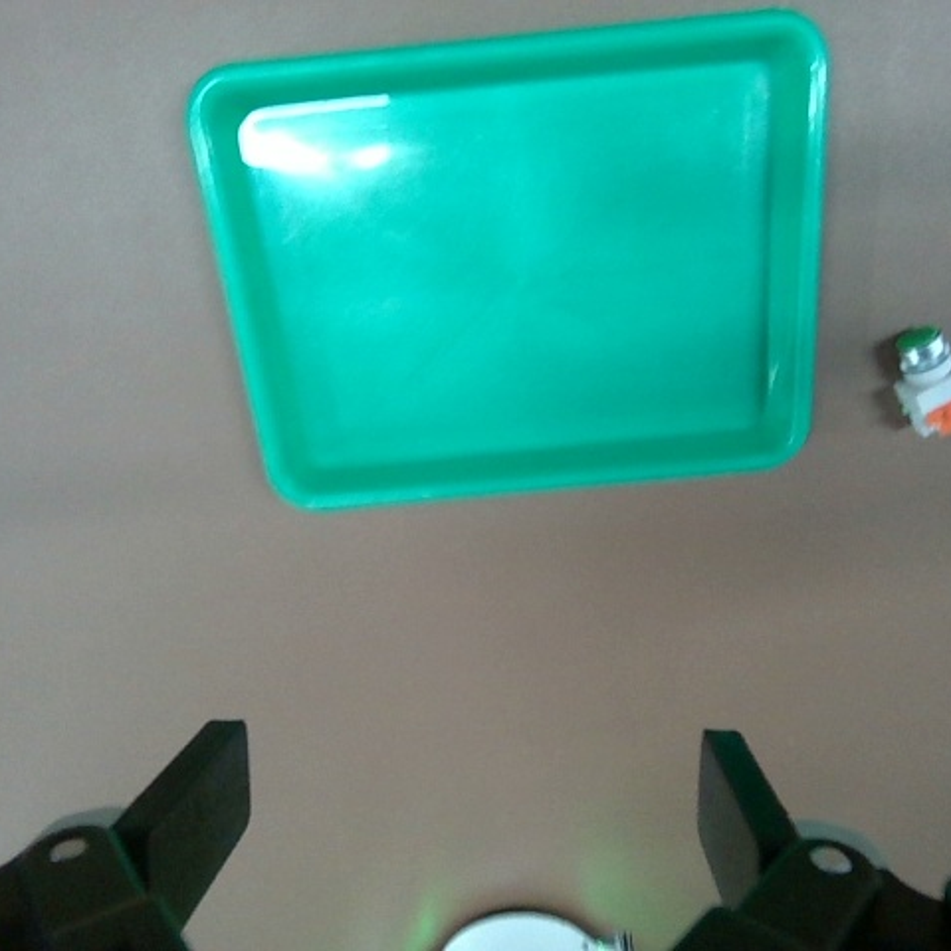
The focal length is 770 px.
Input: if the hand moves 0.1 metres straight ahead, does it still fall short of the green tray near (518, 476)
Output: yes
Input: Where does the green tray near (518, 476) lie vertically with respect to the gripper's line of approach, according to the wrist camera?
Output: 0.038 metres up
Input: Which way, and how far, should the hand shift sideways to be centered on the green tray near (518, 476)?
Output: 0.006 metres right
